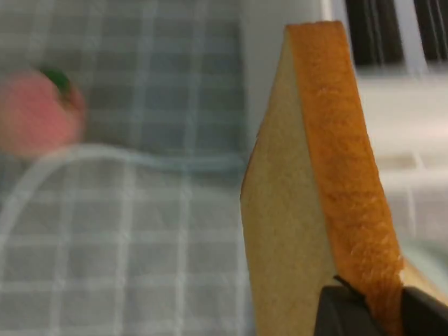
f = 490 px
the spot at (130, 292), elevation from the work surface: 0.0 centimetres
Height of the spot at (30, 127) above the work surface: 6.6 centimetres
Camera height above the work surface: 39.8 centimetres
